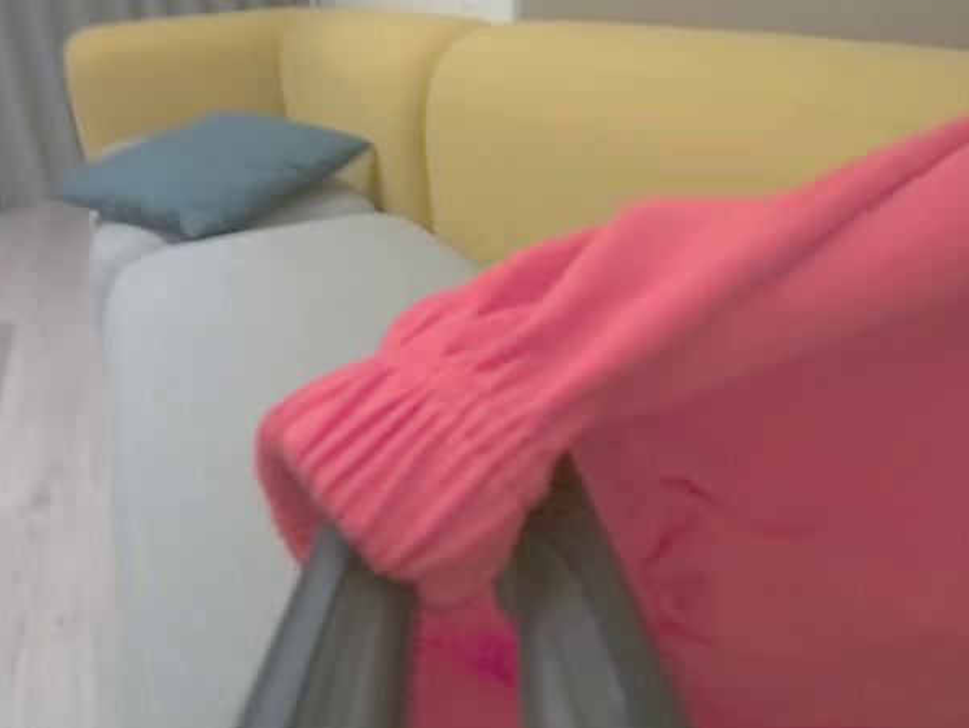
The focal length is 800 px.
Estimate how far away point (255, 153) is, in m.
1.584
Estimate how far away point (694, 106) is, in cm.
83.1
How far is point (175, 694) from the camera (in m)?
0.535
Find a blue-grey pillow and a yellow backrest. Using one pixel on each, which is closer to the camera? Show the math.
Blue-grey pillow: at (211, 172), depth ≈ 151.8 cm
Yellow backrest: at (585, 115), depth ≈ 100.6 cm
Comparison: 100.6 < 151.8
Answer: yellow backrest
